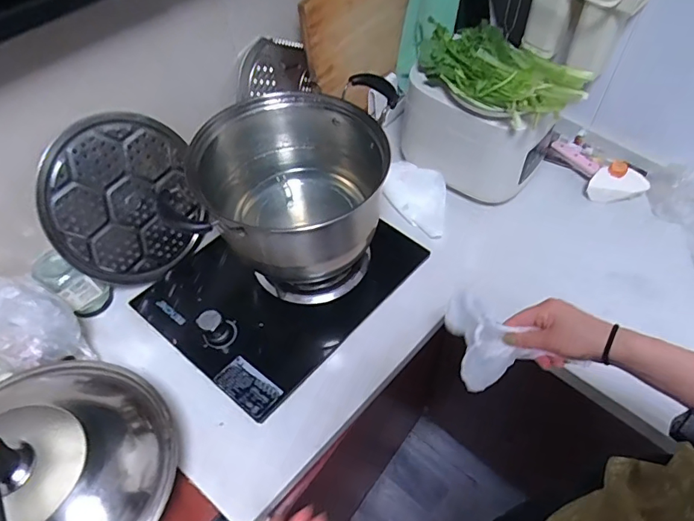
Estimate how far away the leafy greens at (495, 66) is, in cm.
83.0
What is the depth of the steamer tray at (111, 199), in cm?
77.7
